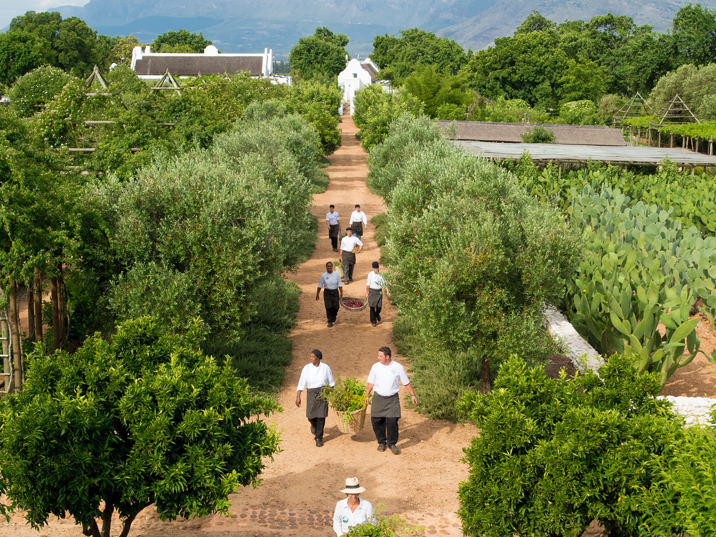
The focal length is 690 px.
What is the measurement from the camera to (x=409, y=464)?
10.0 meters

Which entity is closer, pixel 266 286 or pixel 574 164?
pixel 266 286

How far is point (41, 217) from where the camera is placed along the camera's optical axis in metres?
11.0

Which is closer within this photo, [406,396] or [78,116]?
[406,396]

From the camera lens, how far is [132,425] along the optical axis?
660cm

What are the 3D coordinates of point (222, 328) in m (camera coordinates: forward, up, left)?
(11.71, -1.03, 2.32)

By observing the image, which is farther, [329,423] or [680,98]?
[680,98]

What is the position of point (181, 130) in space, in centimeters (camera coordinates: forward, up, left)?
(2153, 433, 555)

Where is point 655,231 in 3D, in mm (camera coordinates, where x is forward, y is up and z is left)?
(17288, 908, -7359)

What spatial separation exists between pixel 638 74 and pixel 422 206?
66.5 m

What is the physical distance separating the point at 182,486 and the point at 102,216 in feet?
21.9

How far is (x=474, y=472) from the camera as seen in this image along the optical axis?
6975 mm

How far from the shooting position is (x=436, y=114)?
47108 mm

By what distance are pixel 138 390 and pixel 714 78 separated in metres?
59.9

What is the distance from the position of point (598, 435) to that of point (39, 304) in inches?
398

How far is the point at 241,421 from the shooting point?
7.23 meters

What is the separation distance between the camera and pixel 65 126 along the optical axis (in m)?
19.7

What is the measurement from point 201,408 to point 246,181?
7.72 metres

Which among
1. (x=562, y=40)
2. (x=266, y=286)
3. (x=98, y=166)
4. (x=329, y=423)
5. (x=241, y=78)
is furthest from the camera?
(x=562, y=40)

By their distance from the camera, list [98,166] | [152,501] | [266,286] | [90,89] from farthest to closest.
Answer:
[90,89] > [98,166] > [266,286] > [152,501]

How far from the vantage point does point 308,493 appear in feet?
30.3

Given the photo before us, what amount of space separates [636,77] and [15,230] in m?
72.7

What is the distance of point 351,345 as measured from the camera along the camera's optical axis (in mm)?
14688
